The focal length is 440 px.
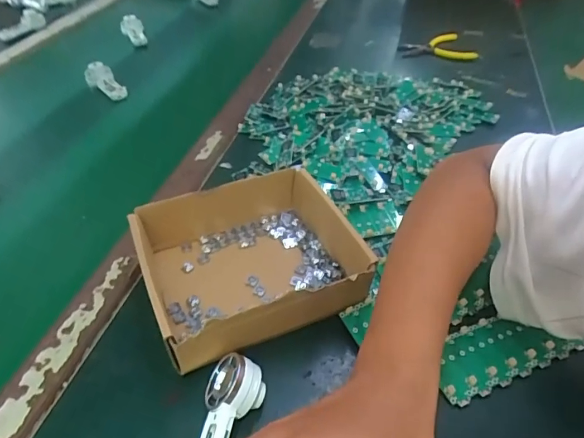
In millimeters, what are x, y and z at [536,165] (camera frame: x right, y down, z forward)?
(170, -37, 305)

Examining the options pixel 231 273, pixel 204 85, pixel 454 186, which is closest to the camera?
pixel 454 186

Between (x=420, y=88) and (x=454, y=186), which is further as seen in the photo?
(x=420, y=88)

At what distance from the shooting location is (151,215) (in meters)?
0.389

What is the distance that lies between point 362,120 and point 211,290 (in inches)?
11.43

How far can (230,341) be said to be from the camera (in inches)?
12.27

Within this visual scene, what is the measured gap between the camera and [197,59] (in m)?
1.035

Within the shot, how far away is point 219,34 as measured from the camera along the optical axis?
106.3cm

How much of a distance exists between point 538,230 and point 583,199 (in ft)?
0.113

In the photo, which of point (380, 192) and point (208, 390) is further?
point (380, 192)

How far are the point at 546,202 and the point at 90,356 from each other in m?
0.348

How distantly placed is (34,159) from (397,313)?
0.819 m

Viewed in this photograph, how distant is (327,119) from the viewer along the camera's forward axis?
0.545m

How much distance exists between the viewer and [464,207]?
0.342 meters

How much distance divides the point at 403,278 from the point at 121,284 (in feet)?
0.800

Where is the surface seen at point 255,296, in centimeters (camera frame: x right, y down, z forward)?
(-3.1, 6.6, 37.5)

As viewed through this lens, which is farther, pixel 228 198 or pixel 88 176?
pixel 88 176

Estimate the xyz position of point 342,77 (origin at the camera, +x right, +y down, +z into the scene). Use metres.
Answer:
(0.075, -0.209, 0.651)

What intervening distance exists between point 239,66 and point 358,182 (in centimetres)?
87.2

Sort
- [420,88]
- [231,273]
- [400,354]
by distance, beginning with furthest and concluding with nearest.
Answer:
[420,88] > [231,273] > [400,354]

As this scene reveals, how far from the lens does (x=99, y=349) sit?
0.346m

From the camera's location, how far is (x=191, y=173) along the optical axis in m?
0.511

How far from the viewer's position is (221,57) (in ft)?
3.655
